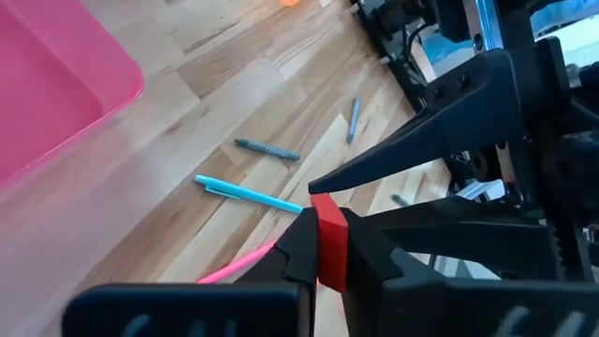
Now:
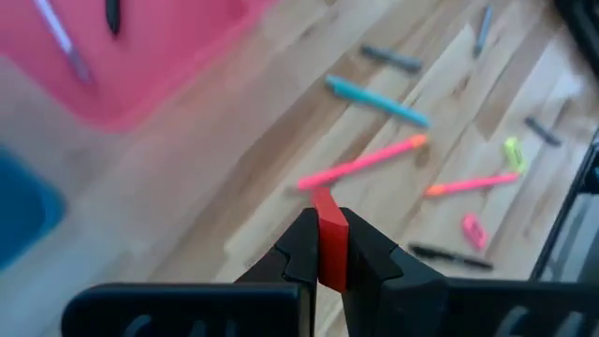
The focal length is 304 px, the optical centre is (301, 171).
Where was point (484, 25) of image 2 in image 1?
[354, 115]
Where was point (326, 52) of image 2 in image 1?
[197, 148]
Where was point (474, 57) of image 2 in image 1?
[348, 143]
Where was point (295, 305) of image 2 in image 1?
on the gripper
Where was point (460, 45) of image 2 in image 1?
[334, 133]
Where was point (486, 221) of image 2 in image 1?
hidden
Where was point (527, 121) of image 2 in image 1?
[393, 197]
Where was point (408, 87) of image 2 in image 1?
[286, 177]
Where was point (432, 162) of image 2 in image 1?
hidden
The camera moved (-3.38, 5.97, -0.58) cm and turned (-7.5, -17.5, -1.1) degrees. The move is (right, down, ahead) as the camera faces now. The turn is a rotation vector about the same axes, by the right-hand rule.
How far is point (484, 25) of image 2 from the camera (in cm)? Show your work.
Match in image 1: (354, 115)
Lens distortion: small
With the camera's turn undone = (354, 115) rotated by (7.5, 17.5, 1.1) degrees = (464, 66)
Parallax in y = 66 - 25 = 41 px
Pixels from centre = 66 - 171 = -105 px
Depth = (focal length * move down - pixels from centre * move ahead) / parallax = (304 * 5.97 - (-105) * (-0.58)) / 41 = (1814.88 - 60.9) / 41 = 1753.98 / 41 = 42.8 cm
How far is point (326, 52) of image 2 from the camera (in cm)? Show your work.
Match in image 1: (197, 148)
Lens distortion: small
With the camera's turn undone = (197, 148) rotated by (7.5, 17.5, 1.1) degrees = (294, 108)
Parallax in y = 108 - 52 = 56 px
Pixels from centre = 108 - 171 = -63 px
Depth = (focal length * move down - pixels from centre * move ahead) / parallax = (304 * 5.97 - (-63) * (-0.58)) / 56 = (1814.88 - 36.54) / 56 = 1778.34 / 56 = 31.8 cm
